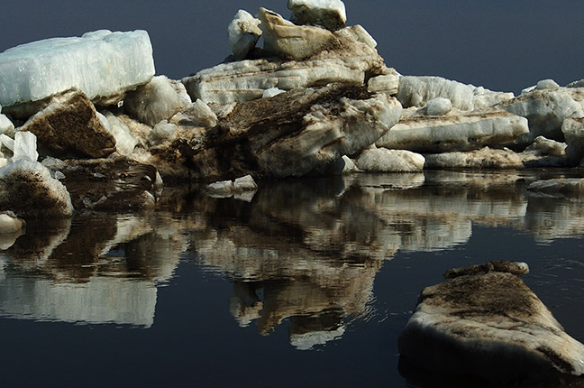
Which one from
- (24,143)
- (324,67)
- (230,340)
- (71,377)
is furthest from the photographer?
(324,67)

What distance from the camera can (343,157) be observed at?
22606 millimetres

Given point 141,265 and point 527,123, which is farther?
point 527,123

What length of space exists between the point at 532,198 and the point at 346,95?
5.96m

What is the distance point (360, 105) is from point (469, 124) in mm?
6275

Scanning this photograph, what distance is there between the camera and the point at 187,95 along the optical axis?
22.6 meters

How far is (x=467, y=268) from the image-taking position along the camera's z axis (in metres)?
6.19

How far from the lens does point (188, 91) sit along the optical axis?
85.0ft

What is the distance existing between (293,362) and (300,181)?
1545cm

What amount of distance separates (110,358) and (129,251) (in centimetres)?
416

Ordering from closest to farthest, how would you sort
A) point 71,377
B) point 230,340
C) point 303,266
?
point 71,377 → point 230,340 → point 303,266

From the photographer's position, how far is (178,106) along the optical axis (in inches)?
805

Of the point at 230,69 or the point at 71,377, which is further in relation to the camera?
the point at 230,69

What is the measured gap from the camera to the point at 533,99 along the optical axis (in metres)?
29.6

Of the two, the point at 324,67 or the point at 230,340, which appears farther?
the point at 324,67

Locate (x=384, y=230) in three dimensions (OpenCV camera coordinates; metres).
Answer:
(1.19, 0.48, 10.83)

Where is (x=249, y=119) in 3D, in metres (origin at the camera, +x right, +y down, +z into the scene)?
(-1.01, -1.74, 19.52)

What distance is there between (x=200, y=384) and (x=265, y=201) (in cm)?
1079

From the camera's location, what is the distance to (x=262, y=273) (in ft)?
24.9

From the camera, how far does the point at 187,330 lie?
557cm

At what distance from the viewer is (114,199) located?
13.7 m

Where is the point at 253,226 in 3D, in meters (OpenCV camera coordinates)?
(-0.53, 0.45, 11.32)

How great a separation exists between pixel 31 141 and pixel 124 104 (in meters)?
6.13
